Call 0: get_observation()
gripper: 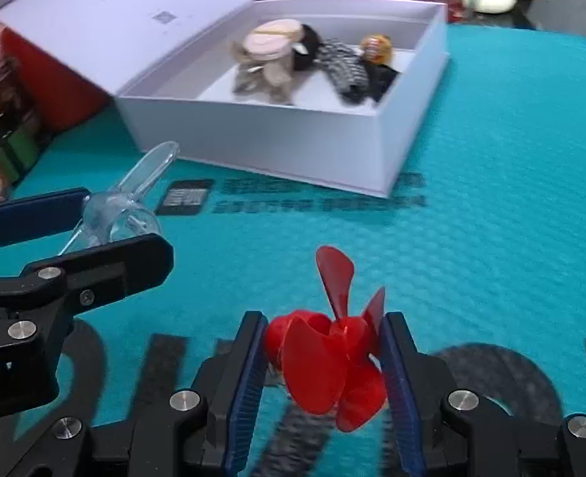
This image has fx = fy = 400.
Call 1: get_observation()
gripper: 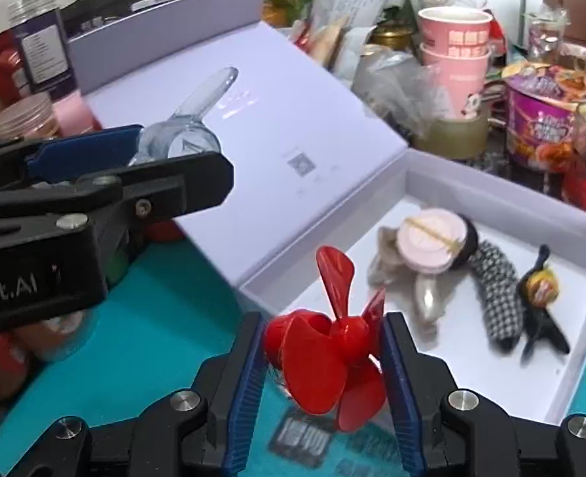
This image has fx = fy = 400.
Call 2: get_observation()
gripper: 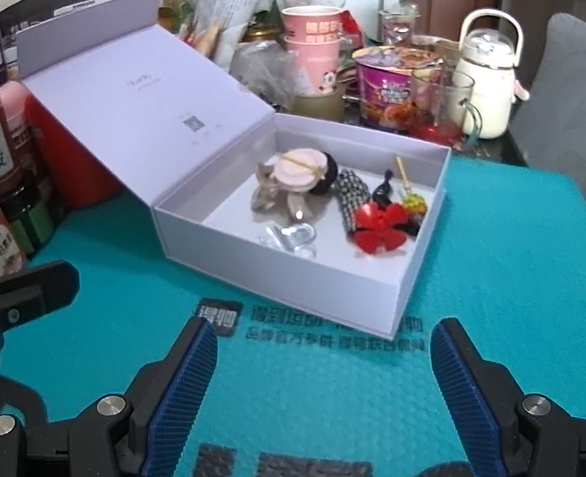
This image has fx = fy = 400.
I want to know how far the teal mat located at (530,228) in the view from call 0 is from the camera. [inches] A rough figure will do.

8 in

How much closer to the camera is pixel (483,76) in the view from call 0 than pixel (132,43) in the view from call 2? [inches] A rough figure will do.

5 in

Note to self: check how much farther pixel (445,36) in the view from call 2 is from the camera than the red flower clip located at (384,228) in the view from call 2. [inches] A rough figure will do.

117 in

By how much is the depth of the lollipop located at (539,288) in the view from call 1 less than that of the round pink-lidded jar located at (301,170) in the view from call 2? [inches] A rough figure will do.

6 in

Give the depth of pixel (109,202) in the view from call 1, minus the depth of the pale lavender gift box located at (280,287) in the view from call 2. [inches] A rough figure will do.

-9 in

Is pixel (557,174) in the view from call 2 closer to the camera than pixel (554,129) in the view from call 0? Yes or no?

no

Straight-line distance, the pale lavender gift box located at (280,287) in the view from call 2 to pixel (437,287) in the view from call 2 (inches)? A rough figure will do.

5 in

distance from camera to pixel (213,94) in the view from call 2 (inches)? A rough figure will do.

17 in

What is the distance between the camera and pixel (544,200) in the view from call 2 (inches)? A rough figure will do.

16 in

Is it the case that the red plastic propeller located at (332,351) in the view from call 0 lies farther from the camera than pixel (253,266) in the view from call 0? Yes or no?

no

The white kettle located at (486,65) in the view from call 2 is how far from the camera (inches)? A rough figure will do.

19 in

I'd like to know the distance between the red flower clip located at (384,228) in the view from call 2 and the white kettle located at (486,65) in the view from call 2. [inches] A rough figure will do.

13 in

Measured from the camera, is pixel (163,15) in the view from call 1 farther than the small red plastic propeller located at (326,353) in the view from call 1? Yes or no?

yes

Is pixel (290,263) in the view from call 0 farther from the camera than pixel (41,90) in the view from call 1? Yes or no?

no

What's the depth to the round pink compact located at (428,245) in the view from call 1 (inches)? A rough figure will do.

11 in

